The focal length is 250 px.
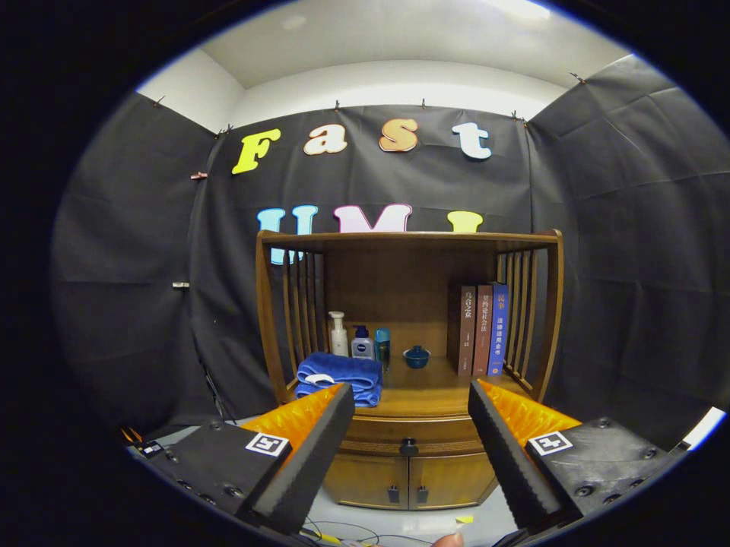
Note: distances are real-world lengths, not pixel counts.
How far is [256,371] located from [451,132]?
6.051ft

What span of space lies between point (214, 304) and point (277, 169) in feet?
2.961

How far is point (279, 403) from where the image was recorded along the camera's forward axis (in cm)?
45.2

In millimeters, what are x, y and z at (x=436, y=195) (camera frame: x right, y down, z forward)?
(320, -421, 1073)

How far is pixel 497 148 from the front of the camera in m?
1.017

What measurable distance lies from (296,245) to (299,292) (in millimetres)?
204

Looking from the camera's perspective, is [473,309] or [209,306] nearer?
[473,309]

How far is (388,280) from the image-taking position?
769 millimetres

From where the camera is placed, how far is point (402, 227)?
1101mm

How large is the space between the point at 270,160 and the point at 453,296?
1252 mm

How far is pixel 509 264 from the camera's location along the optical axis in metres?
0.587

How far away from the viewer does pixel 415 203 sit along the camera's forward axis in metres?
1.087

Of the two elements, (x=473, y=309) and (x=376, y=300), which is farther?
(x=376, y=300)

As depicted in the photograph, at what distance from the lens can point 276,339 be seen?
0.484m

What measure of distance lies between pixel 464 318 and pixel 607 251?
71.5 cm

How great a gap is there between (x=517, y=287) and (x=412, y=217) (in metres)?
0.667

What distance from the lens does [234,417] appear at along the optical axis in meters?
1.291

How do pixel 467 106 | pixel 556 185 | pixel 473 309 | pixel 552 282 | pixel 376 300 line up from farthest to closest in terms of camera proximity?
1. pixel 467 106
2. pixel 556 185
3. pixel 376 300
4. pixel 473 309
5. pixel 552 282

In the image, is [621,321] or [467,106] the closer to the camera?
[621,321]

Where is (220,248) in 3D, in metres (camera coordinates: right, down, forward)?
(-0.810, -0.166, 1.214)

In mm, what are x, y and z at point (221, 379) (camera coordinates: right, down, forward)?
(-967, 742, 1270)

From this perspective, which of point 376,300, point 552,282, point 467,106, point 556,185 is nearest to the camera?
point 552,282

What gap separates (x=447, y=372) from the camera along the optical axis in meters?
0.599
